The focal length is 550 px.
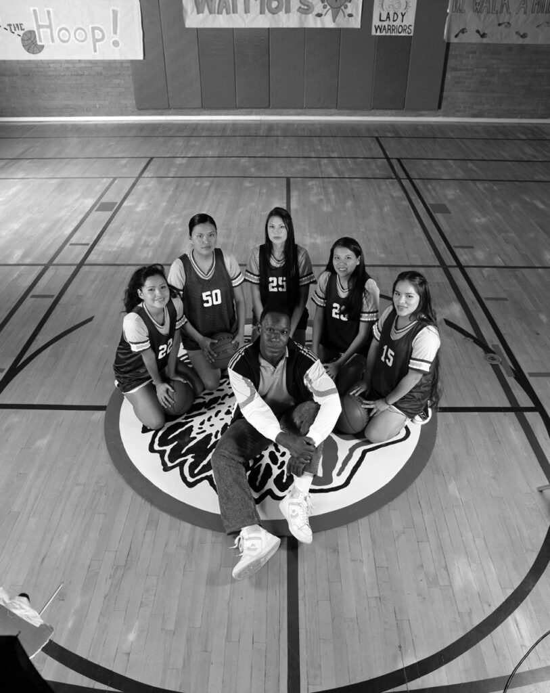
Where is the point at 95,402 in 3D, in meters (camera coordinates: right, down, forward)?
(-1.23, 0.38, 3.77)

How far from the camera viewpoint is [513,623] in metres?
2.47

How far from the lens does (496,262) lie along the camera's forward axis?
5.66m

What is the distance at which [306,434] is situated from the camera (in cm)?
286

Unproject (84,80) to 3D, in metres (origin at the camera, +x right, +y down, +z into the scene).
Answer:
(-3.53, -4.91, 10.22)

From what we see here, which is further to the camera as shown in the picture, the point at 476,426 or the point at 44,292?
the point at 44,292

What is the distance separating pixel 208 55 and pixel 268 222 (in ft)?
25.8

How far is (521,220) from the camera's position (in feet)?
21.5

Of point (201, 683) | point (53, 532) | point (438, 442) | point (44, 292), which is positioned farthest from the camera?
point (44, 292)

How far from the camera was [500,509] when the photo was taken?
3.00 meters

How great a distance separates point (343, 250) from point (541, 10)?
898cm

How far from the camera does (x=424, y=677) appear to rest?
2.29 metres

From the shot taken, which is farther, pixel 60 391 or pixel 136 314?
pixel 60 391

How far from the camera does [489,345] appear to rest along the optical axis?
171 inches

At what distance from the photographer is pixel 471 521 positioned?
2938mm

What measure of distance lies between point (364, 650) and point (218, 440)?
1307 mm

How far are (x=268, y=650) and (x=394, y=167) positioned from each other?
7.29m

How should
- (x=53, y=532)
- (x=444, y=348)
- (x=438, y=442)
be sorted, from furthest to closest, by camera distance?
(x=444, y=348) > (x=438, y=442) > (x=53, y=532)

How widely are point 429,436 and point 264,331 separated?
4.53 feet

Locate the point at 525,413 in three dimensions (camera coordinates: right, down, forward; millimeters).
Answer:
(1653, 444, 3650)

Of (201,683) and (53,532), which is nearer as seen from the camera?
(201,683)

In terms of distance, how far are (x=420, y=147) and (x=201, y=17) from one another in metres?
4.34

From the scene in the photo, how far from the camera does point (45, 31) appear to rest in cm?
965
